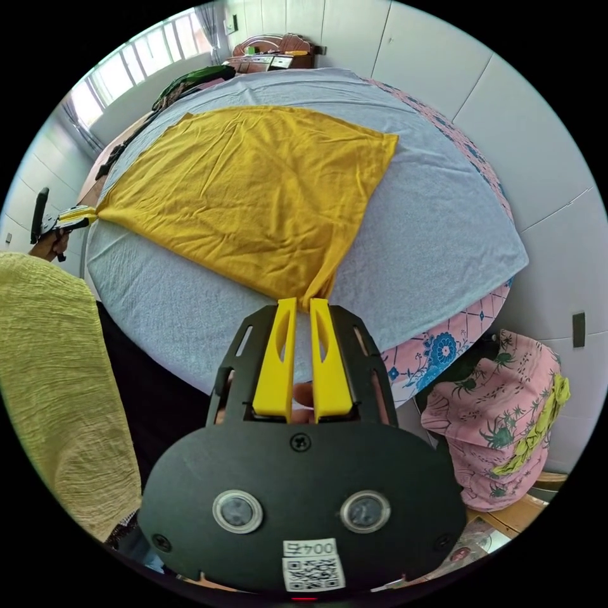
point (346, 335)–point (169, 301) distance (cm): 23.5
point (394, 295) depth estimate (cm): 20.8
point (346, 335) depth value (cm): 8.8
